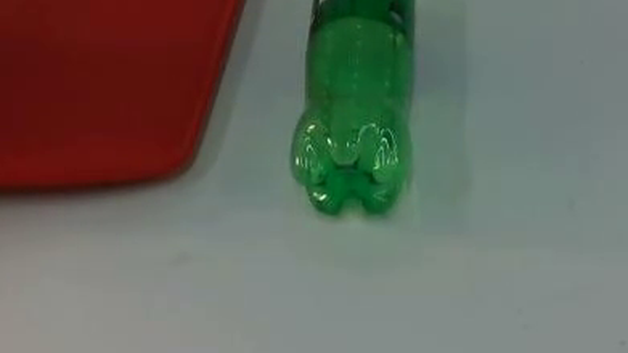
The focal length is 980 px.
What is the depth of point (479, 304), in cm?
47.0
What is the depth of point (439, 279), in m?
0.481
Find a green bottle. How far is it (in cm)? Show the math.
Pixel: (352, 145)
Edges: (306, 54), (411, 57)
Span in the image = sqrt((411 - 306)**2 + (57 - 54)**2) = 105 px
Real span ~ 5.6 cm
Distance from the camera = focal length * real span / span in the image = 980 * 5.6 / 105 = 52.3 cm
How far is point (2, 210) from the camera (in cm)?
52.8
